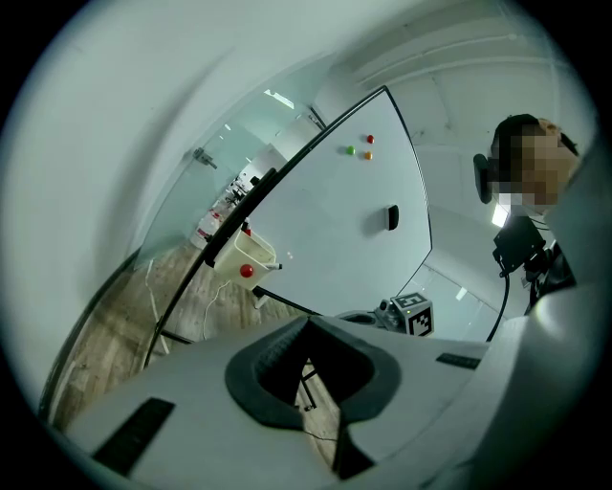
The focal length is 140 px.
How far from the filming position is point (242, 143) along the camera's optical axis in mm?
987

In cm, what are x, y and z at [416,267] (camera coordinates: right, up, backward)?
(86.6, -18.7, -95.2)

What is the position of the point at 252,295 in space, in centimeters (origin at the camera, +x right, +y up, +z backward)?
(-70.0, -69.3, -180.5)

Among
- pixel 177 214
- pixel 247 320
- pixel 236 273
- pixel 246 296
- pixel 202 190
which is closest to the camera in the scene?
pixel 236 273

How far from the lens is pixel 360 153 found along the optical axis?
41.9 centimetres

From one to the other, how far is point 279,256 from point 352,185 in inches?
13.47

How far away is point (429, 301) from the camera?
0.628ft

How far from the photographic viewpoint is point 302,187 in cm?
39.6

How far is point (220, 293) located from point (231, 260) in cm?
139.5

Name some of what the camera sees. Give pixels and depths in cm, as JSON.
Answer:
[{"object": "eraser", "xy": [392, 217], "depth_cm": 55.4}, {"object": "tray", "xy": [251, 259], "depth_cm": 31.1}]

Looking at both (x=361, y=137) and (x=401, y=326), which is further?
(x=361, y=137)

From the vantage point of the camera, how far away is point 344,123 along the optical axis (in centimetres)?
36.0

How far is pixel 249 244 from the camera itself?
35.0 centimetres

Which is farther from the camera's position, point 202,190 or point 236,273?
point 202,190

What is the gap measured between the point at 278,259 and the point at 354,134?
1.569 ft

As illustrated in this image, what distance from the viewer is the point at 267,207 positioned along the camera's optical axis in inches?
15.02

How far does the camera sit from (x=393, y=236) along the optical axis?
25.96 inches

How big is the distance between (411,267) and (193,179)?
5.457ft
